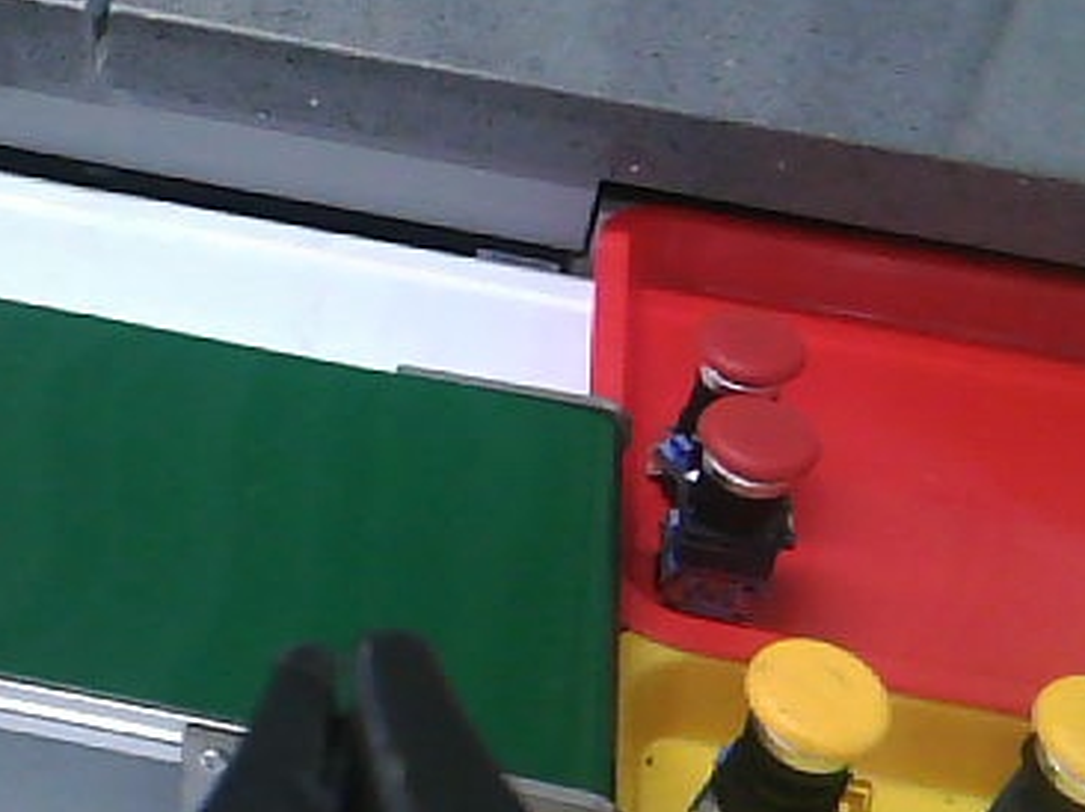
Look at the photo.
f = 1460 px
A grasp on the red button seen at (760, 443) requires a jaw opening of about 3.7 cm.
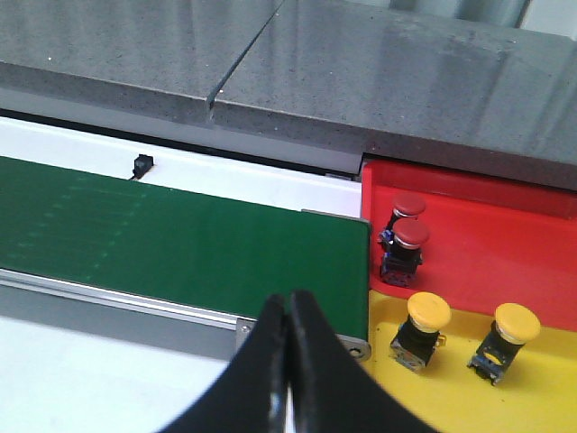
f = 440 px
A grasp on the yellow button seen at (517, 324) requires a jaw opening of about 3.5 cm.
